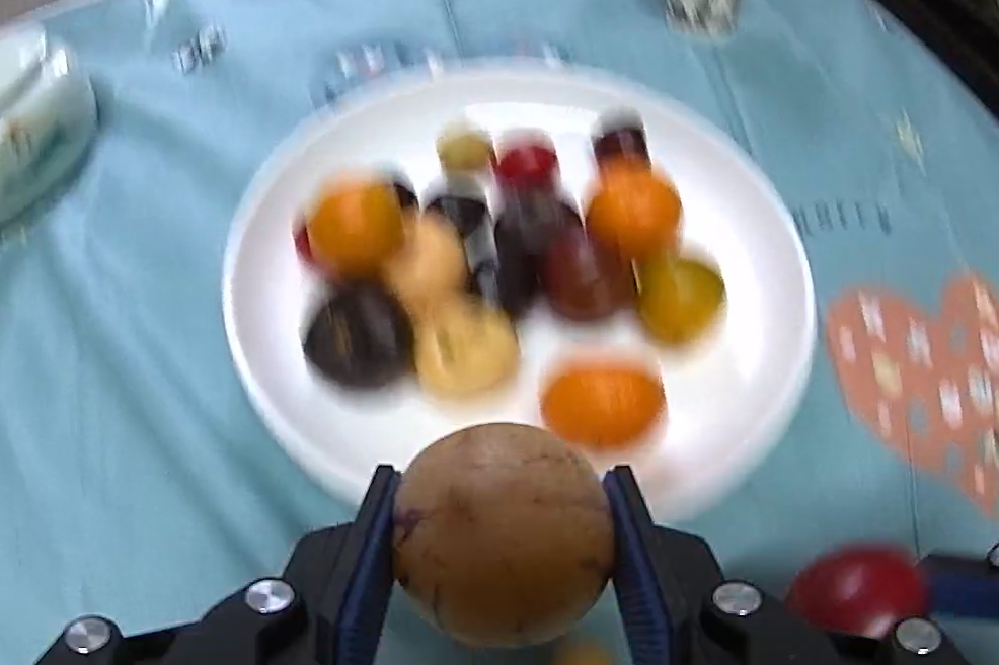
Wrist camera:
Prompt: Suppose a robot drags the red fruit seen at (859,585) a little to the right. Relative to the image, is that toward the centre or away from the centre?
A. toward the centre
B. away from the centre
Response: B. away from the centre

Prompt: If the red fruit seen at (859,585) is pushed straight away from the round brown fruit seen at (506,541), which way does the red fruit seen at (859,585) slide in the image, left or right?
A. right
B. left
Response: A. right

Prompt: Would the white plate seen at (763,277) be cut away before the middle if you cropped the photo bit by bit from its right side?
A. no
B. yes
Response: B. yes

